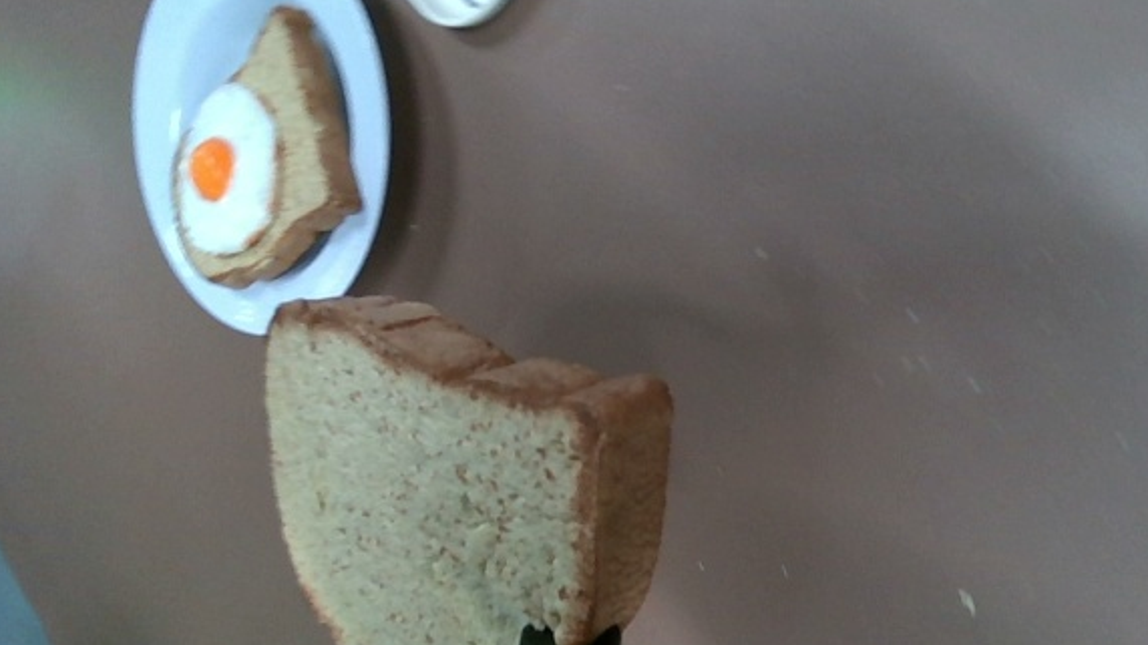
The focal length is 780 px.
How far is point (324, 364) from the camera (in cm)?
19.1
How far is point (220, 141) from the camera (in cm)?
42.0
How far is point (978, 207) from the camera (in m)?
0.278
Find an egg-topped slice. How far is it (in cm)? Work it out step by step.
Pixel: (228, 147)
Endpoints: (226, 85), (226, 254)
Apparent size = 254 − 85 = 169 px
True size ≈ 9.3 cm
Depth = focal length × true size / apparent size = 780 × 9.3 / 169 = 42.9 cm
